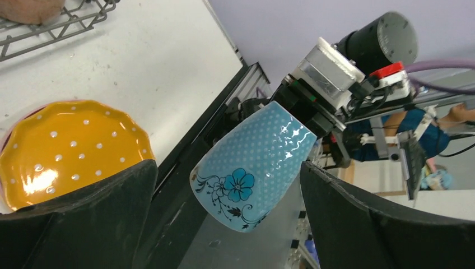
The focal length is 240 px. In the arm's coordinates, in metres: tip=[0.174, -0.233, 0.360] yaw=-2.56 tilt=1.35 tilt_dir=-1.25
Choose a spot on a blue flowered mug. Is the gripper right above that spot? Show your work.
Blue flowered mug: pixel (245, 173)
Where the gripper would land: (61, 197)
Gap right in the image ≈ 0.040 m
Gap up in the image ≈ 0.003 m
Image right, in the arm's axes = (cos(yaw), sin(yaw)) = (cos(-2.56), sin(-2.56)) = (-0.836, -0.549)
Image up, in the arm's axes = (-sin(yaw), cos(yaw)) = (0.549, -0.836)
Move = gap right × image right + gap up × image up = 0.040 × (-0.836, -0.549) + 0.003 × (0.549, -0.836) = (-0.032, -0.024) m
New position = tip + move = (0.174, -0.233) + (-0.032, -0.024) = (0.142, -0.257) m
Length of the move = √((-0.032)² + (-0.024)²) = 0.040 m
Lined up (within 0.02 m)? 0.040 ≥ 0.02, so no
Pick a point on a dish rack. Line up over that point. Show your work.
Dish rack: pixel (23, 37)
Where the gripper would land: (61, 197)
Gap right in the image ≈ -0.102 m
Gap up in the image ≈ 0.227 m
Image right, in the arm's axes = (cos(yaw), sin(yaw)) = (cos(-2.56), sin(-2.56)) = (-0.836, -0.549)
Image up, in the arm's axes = (-sin(yaw), cos(yaw)) = (0.549, -0.836)
Move = gap right × image right + gap up × image up = -0.102 × (-0.836, -0.549) + 0.227 × (0.549, -0.836) = (0.210, -0.134) m
New position = tip + move = (0.174, -0.233) + (0.210, -0.134) = (0.384, -0.367) m
Length of the move = √(0.210² + (-0.134)²) = 0.249 m
Lined up already (within 0.02 m)? 0.249 ≥ 0.02, so no
